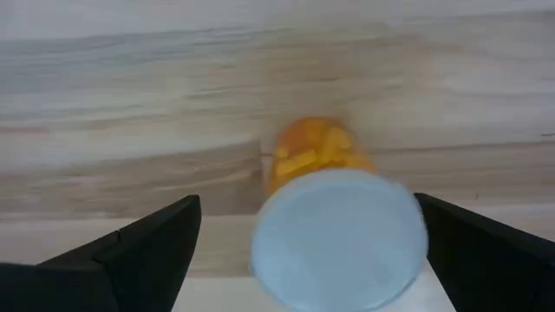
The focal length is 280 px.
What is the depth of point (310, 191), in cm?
6.6
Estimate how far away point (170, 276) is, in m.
0.083
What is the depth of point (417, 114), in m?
0.125
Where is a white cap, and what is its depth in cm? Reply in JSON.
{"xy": [340, 239], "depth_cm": 7.0}
